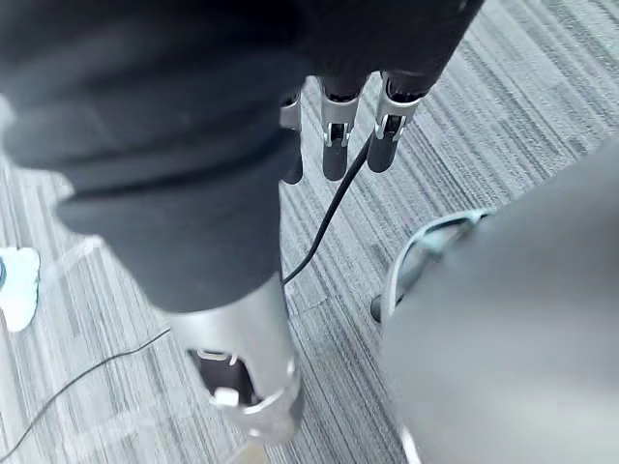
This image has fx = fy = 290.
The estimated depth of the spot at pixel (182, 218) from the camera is 10 cm.
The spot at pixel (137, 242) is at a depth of 10 cm.
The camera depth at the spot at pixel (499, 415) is 14 cm.
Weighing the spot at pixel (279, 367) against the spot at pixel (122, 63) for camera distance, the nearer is the spot at pixel (122, 63).
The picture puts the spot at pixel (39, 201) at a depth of 96 cm.
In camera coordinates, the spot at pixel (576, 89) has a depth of 52 cm.
